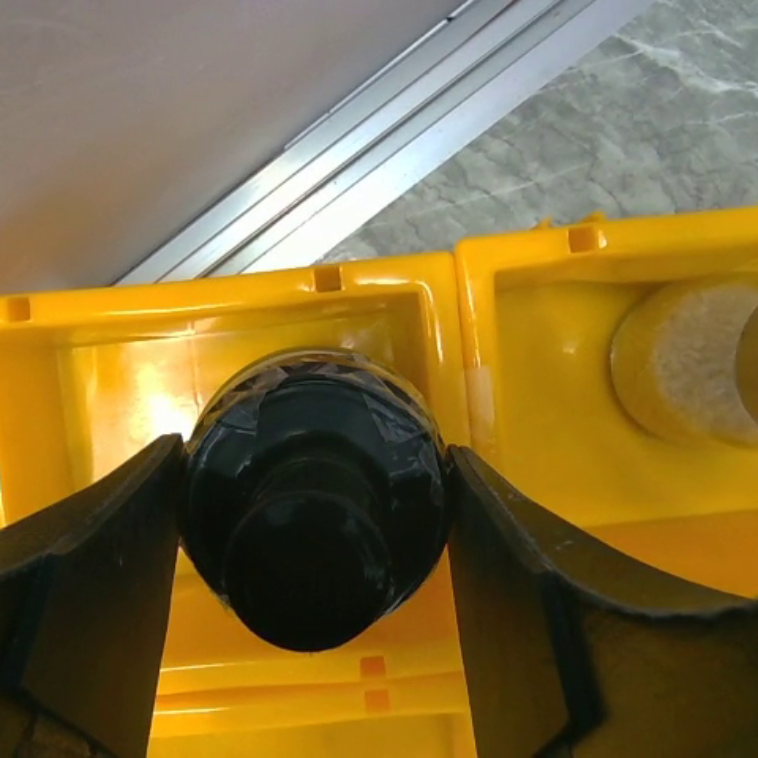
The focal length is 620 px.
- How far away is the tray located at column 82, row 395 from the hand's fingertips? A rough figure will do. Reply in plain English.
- The separation between the fingertips and the tray located at column 82, row 395 measures 6 inches.
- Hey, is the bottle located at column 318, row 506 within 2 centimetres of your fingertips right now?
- no
